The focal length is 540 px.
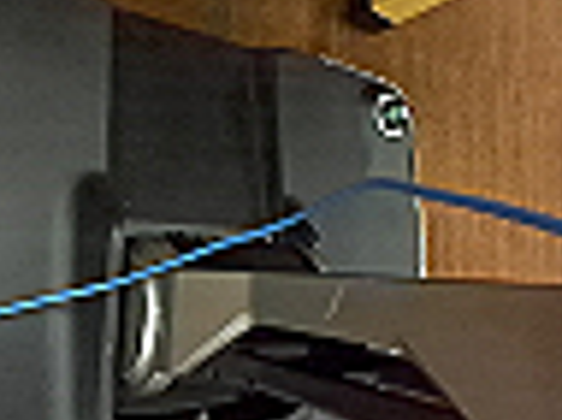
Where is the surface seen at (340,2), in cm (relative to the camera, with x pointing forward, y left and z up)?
(103.9, -11.4, 40.0)

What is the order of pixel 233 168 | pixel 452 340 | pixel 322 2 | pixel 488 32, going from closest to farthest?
pixel 452 340
pixel 233 168
pixel 322 2
pixel 488 32

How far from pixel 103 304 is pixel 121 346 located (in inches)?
1.37

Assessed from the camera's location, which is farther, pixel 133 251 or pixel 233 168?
pixel 233 168

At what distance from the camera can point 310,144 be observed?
0.618 m

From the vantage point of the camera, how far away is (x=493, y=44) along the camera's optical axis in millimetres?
1314

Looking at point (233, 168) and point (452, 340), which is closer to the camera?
point (452, 340)

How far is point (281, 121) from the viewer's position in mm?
598

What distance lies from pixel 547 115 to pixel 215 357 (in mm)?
1362

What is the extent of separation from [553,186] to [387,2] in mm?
775

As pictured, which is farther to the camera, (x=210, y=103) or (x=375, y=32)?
(x=375, y=32)

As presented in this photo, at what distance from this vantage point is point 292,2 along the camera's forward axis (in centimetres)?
97.5

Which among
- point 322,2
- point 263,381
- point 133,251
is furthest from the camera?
point 322,2

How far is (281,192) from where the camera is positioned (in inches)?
22.90

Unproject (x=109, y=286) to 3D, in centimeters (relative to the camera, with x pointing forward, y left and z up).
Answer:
(38.2, 12.2, -5.5)

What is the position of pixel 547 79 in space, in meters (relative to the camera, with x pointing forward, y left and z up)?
(1.439, -0.714, 0.350)

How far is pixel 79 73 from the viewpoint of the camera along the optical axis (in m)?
0.472

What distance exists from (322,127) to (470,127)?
0.735 metres

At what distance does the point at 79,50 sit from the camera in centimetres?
47.6

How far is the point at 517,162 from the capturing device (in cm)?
134.9

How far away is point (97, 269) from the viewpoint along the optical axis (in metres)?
0.424

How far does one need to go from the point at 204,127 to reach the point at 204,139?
0.045 feet

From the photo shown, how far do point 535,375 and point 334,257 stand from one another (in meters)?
0.433
